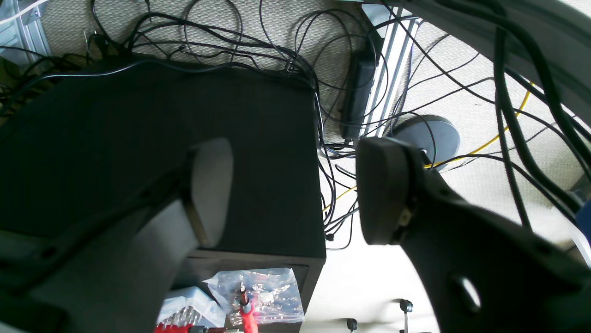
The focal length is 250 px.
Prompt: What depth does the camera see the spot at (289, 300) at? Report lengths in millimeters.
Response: roughly 291 mm

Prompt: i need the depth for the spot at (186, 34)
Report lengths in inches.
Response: roughly 22.1 in

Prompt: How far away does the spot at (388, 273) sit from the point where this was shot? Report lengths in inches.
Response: roughly 41.7 in

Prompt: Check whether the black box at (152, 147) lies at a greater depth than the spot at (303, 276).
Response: yes

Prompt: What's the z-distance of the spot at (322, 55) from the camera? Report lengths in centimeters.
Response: roughly 58.2 cm

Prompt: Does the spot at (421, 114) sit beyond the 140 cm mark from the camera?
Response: no

